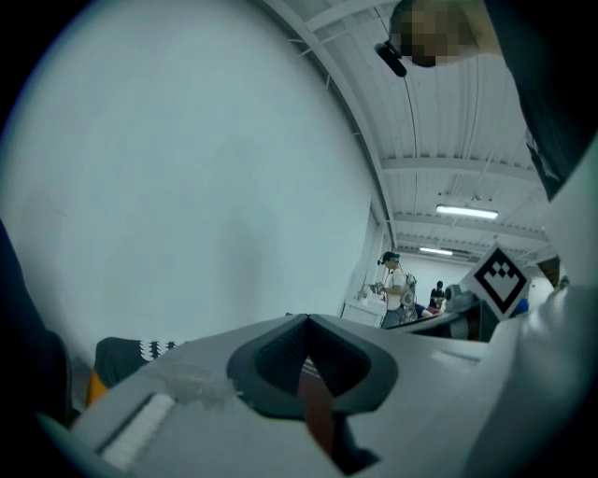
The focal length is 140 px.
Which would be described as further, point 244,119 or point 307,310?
point 307,310

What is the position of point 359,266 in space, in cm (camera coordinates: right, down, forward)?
(76.1, 30.4, 186.6)

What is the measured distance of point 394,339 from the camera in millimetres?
60

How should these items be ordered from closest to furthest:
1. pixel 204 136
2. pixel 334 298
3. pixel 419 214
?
1. pixel 204 136
2. pixel 334 298
3. pixel 419 214

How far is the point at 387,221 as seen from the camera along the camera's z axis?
10.553ft

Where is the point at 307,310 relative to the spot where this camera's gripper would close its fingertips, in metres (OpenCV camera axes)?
(0.020, 0.459, 0.927)

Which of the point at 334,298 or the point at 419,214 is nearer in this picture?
the point at 334,298

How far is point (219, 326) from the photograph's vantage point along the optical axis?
0.526 meters

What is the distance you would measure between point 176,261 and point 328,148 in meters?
1.273

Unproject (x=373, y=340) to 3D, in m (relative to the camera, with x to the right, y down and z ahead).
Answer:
(0.037, 0.052, 0.063)

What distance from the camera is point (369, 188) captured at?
1990mm

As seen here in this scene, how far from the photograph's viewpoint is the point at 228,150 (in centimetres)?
48.9

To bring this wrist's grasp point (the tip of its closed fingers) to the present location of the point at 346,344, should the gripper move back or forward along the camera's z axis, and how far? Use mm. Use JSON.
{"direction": "back", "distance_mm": 44}

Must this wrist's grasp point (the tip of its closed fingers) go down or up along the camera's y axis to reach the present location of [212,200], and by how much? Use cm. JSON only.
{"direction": "up", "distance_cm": 22.7}

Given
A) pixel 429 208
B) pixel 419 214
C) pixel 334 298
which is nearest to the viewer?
pixel 334 298

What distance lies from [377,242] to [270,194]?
10.153 ft

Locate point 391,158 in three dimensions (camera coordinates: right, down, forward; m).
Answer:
(1.275, -1.261, 1.669)

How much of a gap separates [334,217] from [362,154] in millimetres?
1258

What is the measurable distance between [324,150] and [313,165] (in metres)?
0.242

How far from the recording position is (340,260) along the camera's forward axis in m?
1.380

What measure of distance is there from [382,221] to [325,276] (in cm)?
273.1

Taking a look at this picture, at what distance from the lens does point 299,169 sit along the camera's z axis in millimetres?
822

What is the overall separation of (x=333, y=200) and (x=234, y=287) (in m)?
0.992

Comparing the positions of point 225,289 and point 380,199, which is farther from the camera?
point 380,199

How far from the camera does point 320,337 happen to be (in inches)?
3.44

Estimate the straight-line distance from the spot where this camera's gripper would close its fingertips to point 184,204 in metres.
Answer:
0.557

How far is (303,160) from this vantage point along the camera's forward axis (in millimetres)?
839
